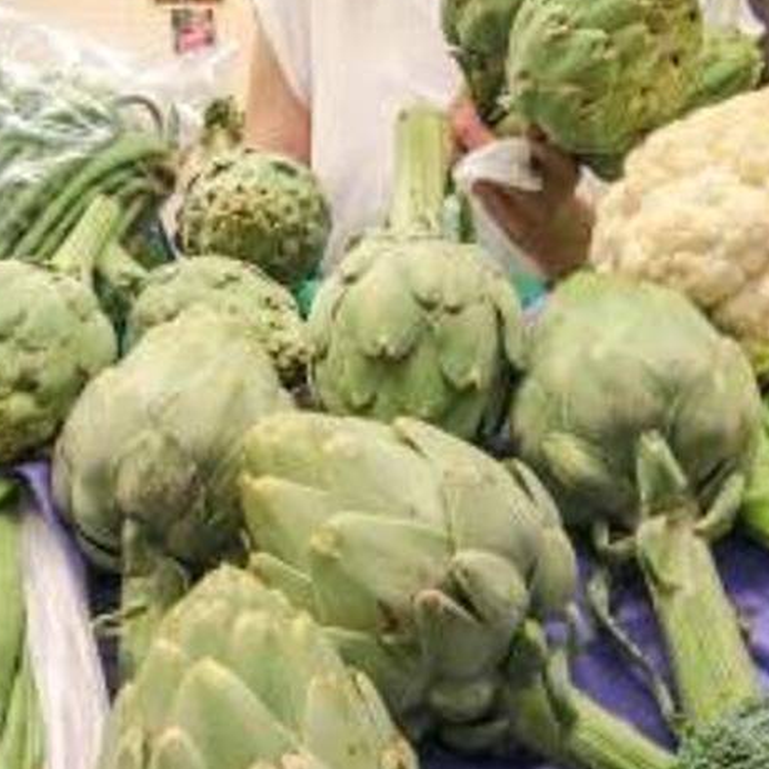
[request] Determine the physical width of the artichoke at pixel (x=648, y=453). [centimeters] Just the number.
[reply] 8.8
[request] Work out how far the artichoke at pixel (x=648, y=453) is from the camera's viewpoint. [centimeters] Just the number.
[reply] 89.5
